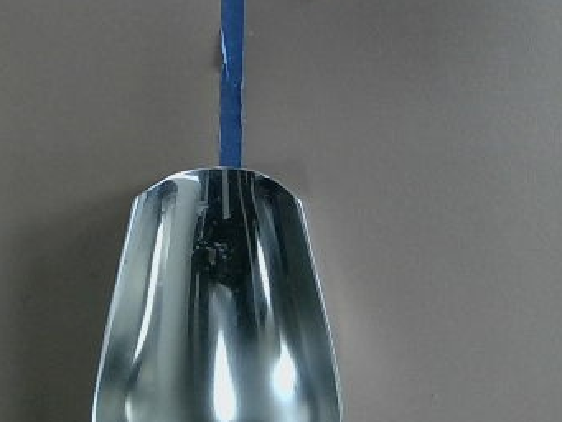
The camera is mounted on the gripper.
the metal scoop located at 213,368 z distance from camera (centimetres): 31.2
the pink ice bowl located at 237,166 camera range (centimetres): can't see any pink ice bowl
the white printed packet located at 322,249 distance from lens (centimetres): not in view
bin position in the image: not visible
